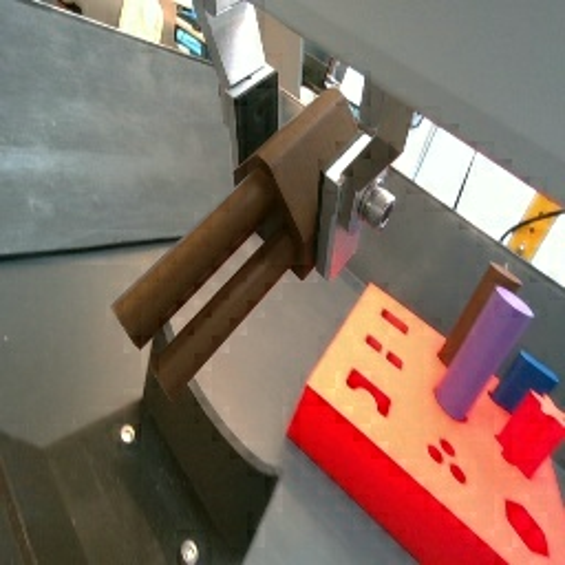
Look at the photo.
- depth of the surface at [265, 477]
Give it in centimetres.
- 19.1 centimetres
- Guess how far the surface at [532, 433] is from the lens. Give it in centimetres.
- 30.8 centimetres
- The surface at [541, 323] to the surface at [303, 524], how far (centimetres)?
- 40.0 centimetres
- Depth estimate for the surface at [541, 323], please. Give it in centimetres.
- 45.6 centimetres
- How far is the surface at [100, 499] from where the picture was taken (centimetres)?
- 21.0 centimetres
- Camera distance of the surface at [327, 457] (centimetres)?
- 29.5 centimetres
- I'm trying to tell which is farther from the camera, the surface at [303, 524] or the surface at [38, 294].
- the surface at [38, 294]
